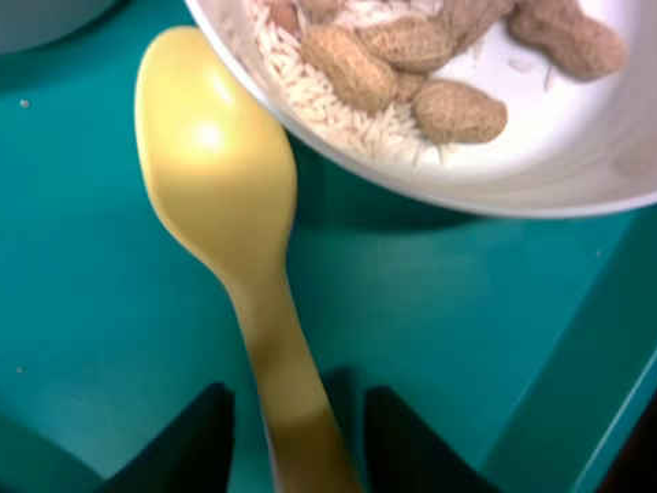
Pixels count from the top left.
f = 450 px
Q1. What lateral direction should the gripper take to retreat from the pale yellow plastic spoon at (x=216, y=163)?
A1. right

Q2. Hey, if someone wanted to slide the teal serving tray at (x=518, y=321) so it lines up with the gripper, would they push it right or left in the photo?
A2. left

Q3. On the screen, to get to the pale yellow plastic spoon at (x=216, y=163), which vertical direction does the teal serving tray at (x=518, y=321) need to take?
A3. up

